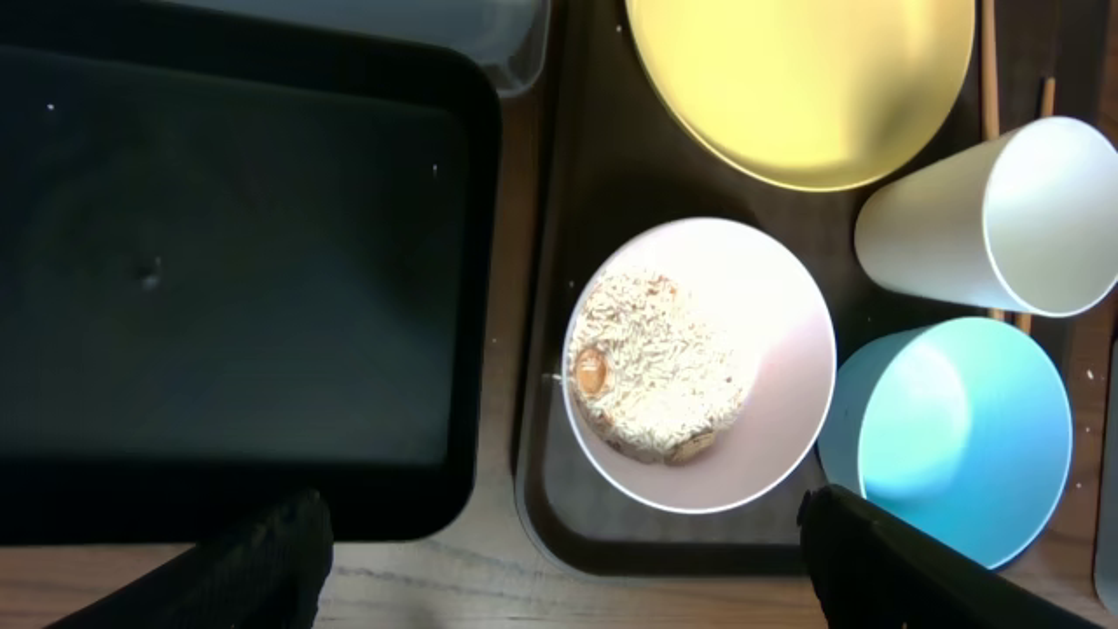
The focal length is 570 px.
Operator: Suppose a robot must pull the black tray at (250, 159), not push it, so it ends up further off-centre in the image. Which side of the black tray at (250, 159) should the gripper hold, right or left?
Robot: Left.
Operator: Would shoving the white bowl at (746, 280) rightward bring it closer to the middle of the picture?
Robot: No.
Operator: From the middle of the image, which direction, left or right, should a sideways sweep go so that it reaches the border having never met the white cup?
Robot: Left.
